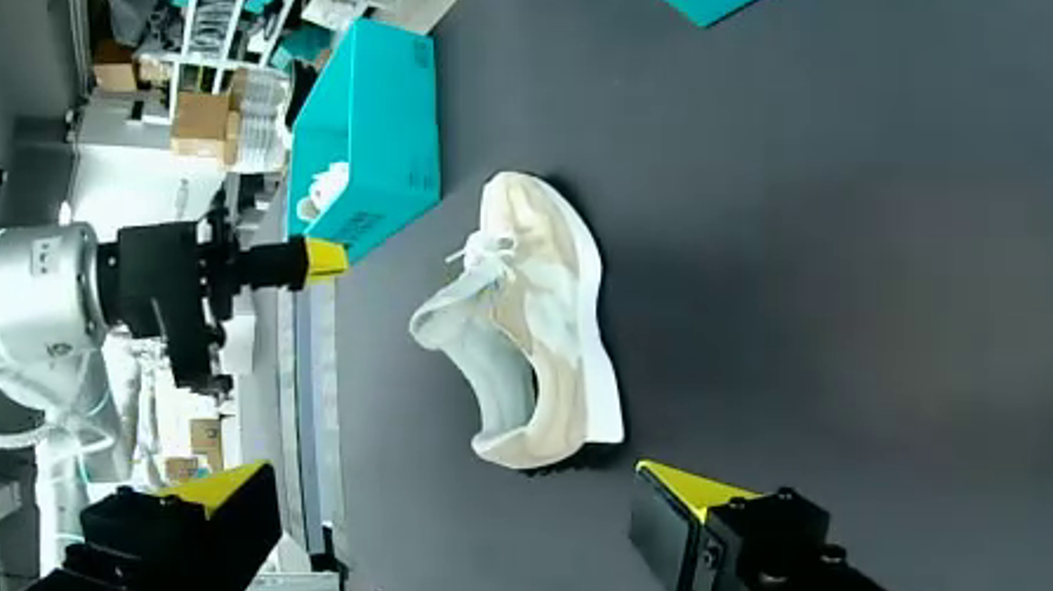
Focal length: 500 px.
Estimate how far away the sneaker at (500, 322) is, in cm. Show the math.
True size ≈ 15.6 cm
Endpoints: (413, 335), (595, 310)
Size in pixels = √((595 − 413)² + (335 − 310)²) = 184 px
Depth = focal length × true size / size in pixels = 500 × 15.6 / 184 = 42.4 cm
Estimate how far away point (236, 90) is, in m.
2.717
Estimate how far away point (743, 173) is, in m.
0.312
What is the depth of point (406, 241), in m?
0.777
